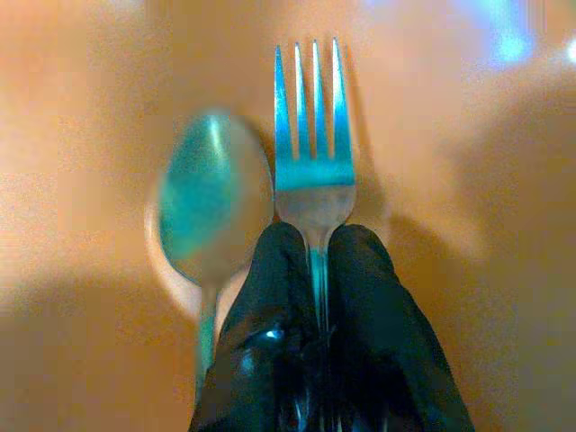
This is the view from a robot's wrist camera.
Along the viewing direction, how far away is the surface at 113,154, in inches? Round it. Its depth is about 5 inches.
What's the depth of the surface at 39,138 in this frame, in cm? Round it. 12 centimetres or so.
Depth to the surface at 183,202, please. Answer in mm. It's about 113 millimetres away.
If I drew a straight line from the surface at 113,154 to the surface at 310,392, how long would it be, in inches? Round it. I get 4 inches.
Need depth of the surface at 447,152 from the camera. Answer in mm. 107 millimetres or so.
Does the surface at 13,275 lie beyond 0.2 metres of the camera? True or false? false
